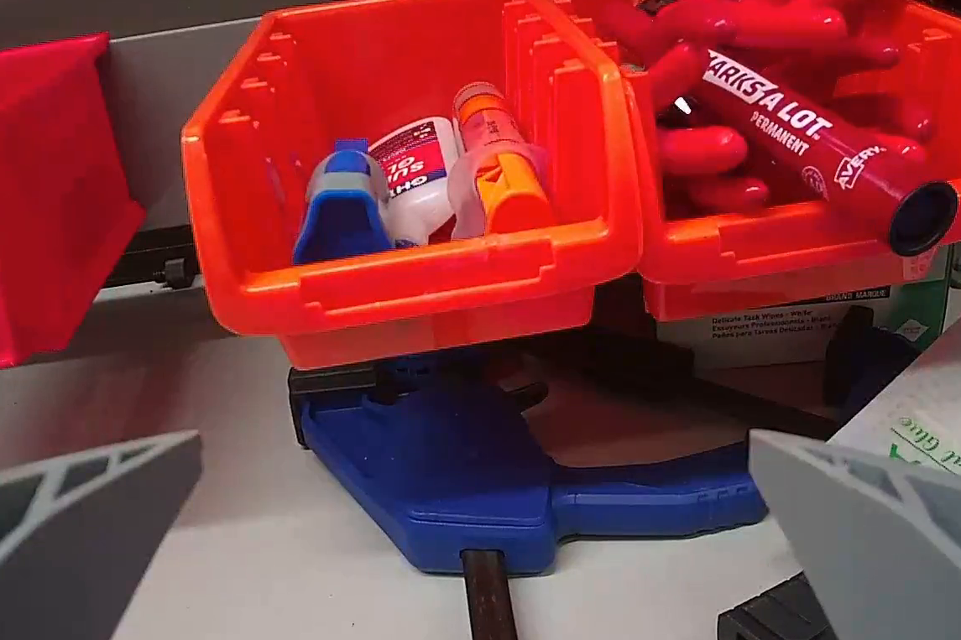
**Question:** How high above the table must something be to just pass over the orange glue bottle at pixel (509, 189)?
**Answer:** about 0.129m

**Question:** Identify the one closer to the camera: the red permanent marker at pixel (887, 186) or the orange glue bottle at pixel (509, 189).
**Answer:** the red permanent marker

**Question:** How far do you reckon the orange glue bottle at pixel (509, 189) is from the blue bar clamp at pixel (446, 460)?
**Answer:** about 0.109m

